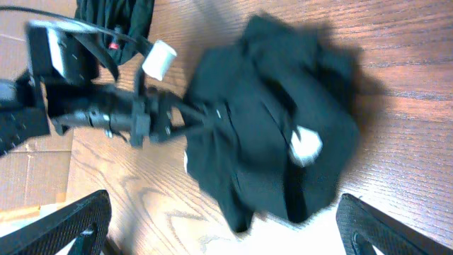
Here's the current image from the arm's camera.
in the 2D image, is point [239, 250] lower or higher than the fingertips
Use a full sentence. Point [239, 250] is lower in the 2D image.
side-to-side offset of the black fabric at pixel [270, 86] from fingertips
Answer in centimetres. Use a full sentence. Laterally, the black fabric at pixel [270, 86] lies away from the gripper tips by 4.5 cm to the right.
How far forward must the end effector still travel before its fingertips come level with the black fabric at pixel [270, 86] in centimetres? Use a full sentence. The forward distance from the fingertips along the gripper's pointing direction to the black fabric at pixel [270, 86] is 15.5 cm.
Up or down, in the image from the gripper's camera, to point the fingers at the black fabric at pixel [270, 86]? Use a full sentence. As shown by the wrist cam, the gripper reaches the black fabric at pixel [270, 86] in aim by moving up.
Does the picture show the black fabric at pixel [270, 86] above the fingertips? Yes.
